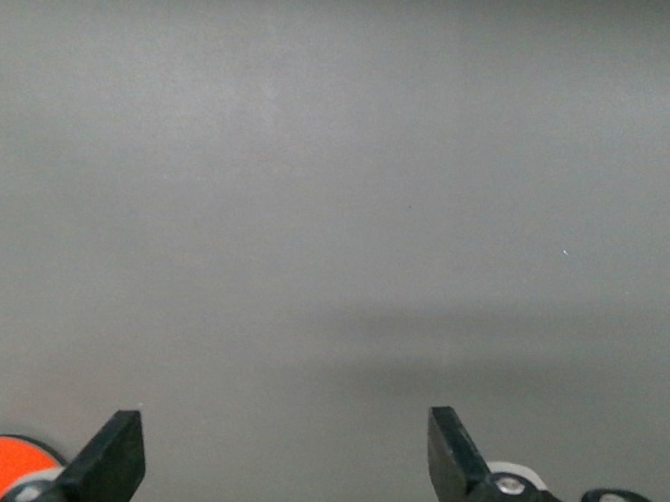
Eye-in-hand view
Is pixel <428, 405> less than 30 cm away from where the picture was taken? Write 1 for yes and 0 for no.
0
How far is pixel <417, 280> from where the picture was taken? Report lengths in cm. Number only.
58.4
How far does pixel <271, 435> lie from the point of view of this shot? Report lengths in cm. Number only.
60.9
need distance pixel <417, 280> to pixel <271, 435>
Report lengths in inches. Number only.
10.5
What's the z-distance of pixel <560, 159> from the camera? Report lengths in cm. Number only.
56.7
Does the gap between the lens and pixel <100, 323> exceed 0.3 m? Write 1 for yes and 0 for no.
1
